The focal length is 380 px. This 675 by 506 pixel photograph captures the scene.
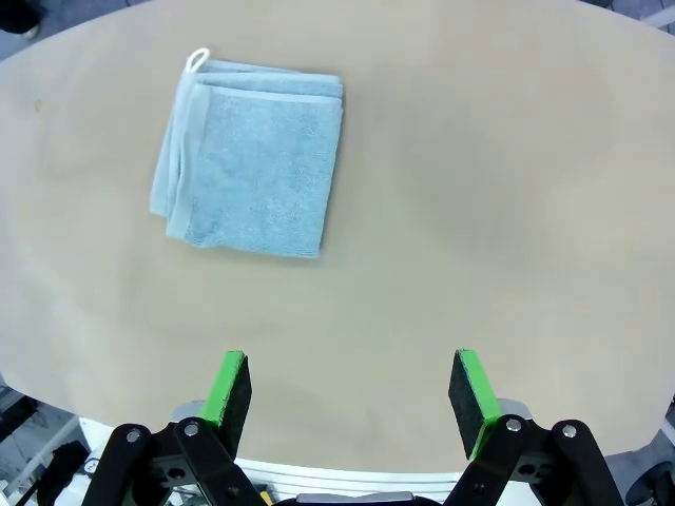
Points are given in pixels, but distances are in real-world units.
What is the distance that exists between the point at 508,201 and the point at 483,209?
2.8cm

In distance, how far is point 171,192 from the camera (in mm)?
385

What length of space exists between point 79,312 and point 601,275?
0.670 meters

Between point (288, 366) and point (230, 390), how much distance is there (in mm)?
328

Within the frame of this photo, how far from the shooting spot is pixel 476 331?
0.392 meters

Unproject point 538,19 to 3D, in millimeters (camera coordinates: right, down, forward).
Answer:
(208, -251, 304)

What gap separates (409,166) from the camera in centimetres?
35.9

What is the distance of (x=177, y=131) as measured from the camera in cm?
36.4

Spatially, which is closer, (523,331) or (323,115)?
(323,115)

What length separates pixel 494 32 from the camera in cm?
31.5

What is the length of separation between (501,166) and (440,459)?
36.7 centimetres

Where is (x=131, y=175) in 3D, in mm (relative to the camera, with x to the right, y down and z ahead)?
(-241, -97, 391)

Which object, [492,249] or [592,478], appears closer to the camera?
[592,478]

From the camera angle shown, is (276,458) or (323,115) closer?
(323,115)

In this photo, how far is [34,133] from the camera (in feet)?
1.278

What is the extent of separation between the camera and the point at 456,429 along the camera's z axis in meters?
0.427

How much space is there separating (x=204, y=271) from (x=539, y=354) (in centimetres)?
39.5

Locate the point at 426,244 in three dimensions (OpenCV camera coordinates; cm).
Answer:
(8.7, -1.5, 37.6)

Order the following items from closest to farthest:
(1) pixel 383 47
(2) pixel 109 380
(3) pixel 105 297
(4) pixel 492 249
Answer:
(1) pixel 383 47, (4) pixel 492 249, (3) pixel 105 297, (2) pixel 109 380

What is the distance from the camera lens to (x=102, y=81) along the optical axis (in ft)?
1.200

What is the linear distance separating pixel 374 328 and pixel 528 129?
26.3 centimetres

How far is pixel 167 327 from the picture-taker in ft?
1.422

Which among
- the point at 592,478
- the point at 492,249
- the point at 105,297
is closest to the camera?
the point at 592,478
